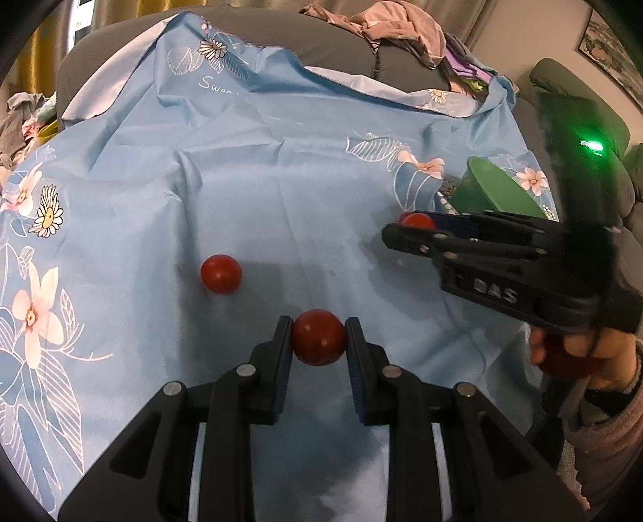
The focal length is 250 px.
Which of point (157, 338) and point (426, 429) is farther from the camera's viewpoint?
point (157, 338)

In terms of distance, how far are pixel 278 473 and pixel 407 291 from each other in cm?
17.6

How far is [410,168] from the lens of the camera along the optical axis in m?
0.286

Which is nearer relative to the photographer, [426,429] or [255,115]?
[426,429]

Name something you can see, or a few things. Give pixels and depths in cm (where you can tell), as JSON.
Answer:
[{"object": "red cherry tomato", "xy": [319, 337], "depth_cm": 10.5}, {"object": "grey sofa", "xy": [321, 44]}, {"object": "blue floral cloth", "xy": [281, 180], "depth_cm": 24.7}]

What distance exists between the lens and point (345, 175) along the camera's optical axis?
0.909 ft

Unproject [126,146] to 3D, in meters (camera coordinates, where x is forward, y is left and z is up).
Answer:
(0.177, 0.208, 0.123)

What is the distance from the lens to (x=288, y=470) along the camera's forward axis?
0.104 meters

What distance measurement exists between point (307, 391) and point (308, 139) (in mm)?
251

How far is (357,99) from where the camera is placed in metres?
0.491

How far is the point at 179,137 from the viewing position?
0.240 meters

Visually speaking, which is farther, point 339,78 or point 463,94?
point 463,94

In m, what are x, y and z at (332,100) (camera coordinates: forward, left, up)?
(0.449, -0.021, 0.351)

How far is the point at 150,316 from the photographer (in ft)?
0.414

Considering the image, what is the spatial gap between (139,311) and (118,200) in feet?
0.325

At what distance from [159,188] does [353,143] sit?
224 mm

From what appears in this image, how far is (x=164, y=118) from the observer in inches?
10.31

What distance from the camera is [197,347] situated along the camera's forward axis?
0.114 meters
